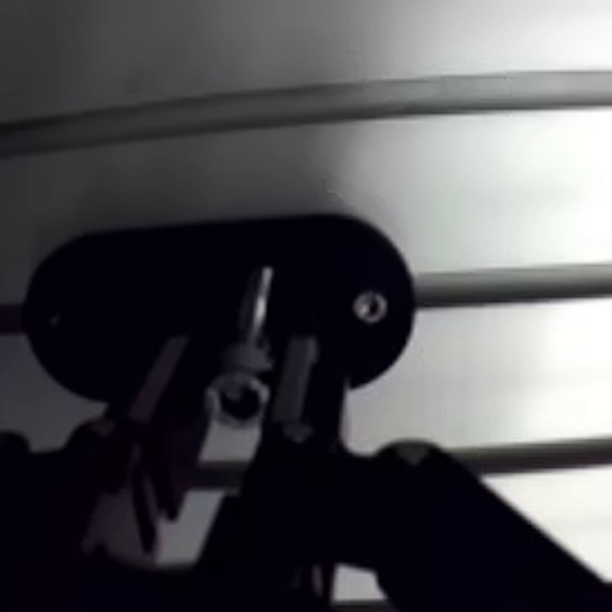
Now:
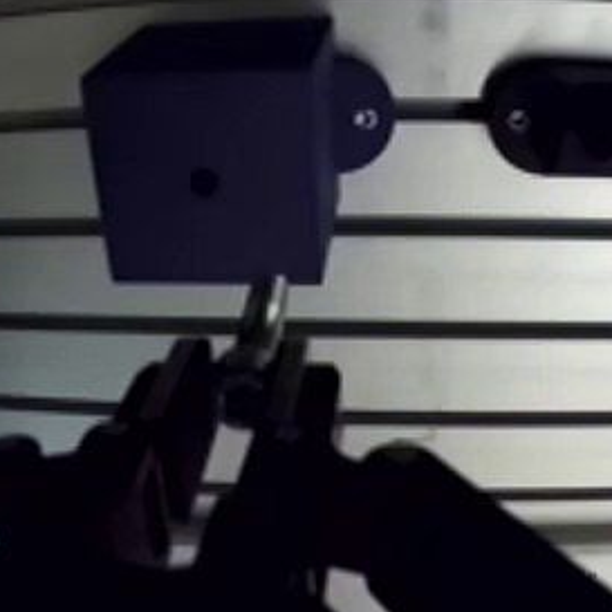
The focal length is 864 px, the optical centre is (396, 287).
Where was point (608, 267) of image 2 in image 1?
hidden
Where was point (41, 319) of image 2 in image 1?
out of view
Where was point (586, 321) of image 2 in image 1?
hidden
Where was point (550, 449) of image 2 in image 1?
out of view
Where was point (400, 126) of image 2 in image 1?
out of view
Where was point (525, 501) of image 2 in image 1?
out of view
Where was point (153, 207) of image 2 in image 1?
out of view
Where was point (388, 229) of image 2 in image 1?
out of view
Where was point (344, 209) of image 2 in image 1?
out of view
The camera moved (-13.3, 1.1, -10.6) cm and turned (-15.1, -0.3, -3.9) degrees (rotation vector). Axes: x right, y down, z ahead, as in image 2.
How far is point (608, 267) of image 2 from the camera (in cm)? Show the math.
In image 1: hidden, so can't triangulate
Depth by eye ≈ 35.8 cm
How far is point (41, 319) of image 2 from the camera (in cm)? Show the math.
In image 1: out of view, so can't triangulate
Depth by eye ≈ 38.8 cm
